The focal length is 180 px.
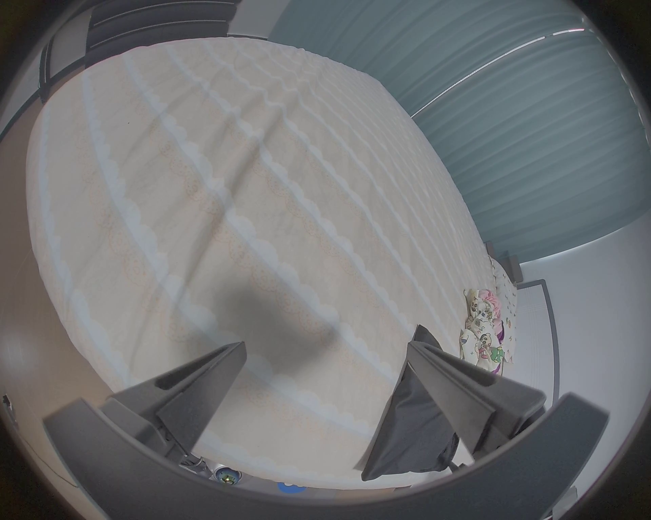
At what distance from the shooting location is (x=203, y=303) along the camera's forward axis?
0.112 meters

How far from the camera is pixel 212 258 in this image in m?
0.124

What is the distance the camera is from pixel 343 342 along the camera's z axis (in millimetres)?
171

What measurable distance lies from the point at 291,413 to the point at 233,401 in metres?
0.052

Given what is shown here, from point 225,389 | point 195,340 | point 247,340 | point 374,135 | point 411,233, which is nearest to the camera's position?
point 225,389

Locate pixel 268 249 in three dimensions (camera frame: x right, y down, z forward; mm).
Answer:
(-50, -9, 153)

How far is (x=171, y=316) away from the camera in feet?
0.313

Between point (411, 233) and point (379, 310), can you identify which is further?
point (411, 233)

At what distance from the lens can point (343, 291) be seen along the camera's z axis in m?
0.188

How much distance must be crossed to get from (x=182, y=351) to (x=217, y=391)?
5.9 centimetres

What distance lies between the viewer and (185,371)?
5.2 centimetres

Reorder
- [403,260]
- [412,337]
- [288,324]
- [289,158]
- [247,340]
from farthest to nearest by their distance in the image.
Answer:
1. [403,260]
2. [412,337]
3. [289,158]
4. [288,324]
5. [247,340]

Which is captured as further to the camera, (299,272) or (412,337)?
(412,337)

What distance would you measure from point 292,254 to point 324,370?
11.6 cm

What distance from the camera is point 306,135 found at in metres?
0.222

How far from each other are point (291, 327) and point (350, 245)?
11.8cm

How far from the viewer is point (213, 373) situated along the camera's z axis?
62 mm

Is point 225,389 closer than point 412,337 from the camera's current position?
Yes

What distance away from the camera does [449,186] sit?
29.67 inches

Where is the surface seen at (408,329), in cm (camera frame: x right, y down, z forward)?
(12.8, 10.6, 24.1)

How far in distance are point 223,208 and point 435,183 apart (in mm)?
707

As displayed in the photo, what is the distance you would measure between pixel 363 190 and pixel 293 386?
0.267 m

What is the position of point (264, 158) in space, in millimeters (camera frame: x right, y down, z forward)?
(-66, -113, 174)
